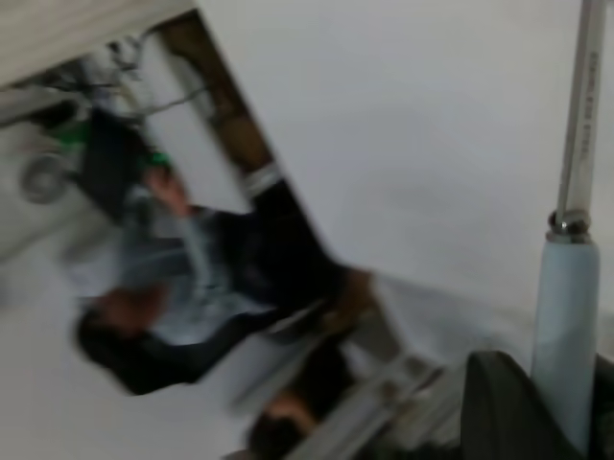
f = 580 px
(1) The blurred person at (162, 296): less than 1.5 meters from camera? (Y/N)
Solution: N
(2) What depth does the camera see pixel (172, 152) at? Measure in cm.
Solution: It's 146.4 centimeters away.
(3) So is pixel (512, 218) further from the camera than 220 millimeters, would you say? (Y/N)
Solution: Y
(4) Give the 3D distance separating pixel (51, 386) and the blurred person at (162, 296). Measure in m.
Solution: I get 1.311 meters.
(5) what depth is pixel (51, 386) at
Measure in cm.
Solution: Around 293.8 centimeters.
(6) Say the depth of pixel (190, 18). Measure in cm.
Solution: 113.7 centimeters.
